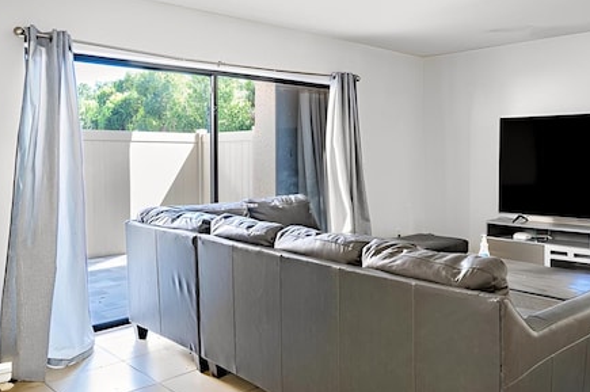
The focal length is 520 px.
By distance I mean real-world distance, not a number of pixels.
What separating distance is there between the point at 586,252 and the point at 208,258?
328 centimetres

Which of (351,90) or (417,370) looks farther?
(351,90)

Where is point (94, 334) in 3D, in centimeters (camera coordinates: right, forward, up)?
(-138, 378, -95)

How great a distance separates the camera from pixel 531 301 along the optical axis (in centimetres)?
295

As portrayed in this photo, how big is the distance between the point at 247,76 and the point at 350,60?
4.11ft

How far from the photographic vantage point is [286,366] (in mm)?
2447

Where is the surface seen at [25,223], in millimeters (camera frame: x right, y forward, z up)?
(-1577, 3198, -154)

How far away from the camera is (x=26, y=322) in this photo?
319 centimetres

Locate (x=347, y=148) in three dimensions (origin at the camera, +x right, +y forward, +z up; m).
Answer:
(0.53, 5.15, 0.47)

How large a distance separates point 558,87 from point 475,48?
987 mm

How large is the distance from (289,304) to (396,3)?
2.54 m

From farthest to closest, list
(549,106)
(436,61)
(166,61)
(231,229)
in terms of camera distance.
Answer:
(436,61)
(549,106)
(166,61)
(231,229)

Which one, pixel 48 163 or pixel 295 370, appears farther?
pixel 48 163

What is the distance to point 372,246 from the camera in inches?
86.1

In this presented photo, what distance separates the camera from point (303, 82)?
507cm

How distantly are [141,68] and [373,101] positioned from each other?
256cm

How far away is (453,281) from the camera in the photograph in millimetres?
1786

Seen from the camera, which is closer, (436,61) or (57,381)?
(57,381)

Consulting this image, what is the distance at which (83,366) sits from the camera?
3.34 metres

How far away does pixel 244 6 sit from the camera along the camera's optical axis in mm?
3945

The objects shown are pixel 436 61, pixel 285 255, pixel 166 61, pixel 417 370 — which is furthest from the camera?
pixel 436 61

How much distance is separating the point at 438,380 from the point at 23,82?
290 centimetres

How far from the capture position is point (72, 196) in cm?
342
